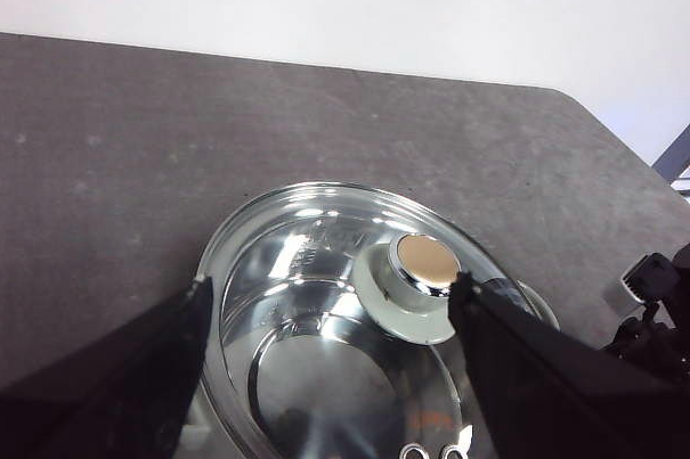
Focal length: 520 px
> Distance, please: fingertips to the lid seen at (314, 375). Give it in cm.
That's about 31.5 centimetres.
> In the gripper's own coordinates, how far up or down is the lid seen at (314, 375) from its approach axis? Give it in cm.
Move 21.9 centimetres down.
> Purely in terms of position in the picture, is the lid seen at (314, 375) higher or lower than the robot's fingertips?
The lid seen at (314, 375) is lower in the picture.
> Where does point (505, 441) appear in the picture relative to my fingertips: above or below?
Point (505, 441) appears below the fingertips in the picture.
